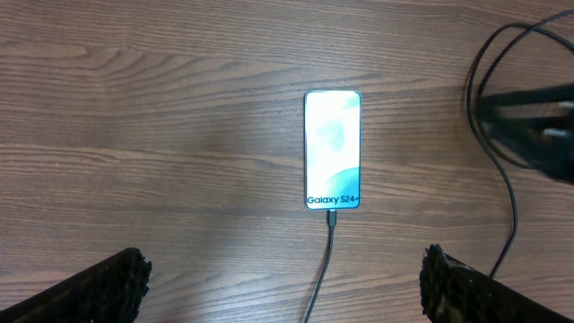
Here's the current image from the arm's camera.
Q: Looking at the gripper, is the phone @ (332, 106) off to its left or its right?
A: Right for the phone @ (332, 106).
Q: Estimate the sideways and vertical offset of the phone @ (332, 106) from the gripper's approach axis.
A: Move the gripper 5.8 cm right and 3.1 cm down.
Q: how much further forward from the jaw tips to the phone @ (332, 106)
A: 30.7 cm forward.
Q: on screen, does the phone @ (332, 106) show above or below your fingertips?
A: In the image, the phone @ (332, 106) is above the fingertips.
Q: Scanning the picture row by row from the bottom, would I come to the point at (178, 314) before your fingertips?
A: Yes.
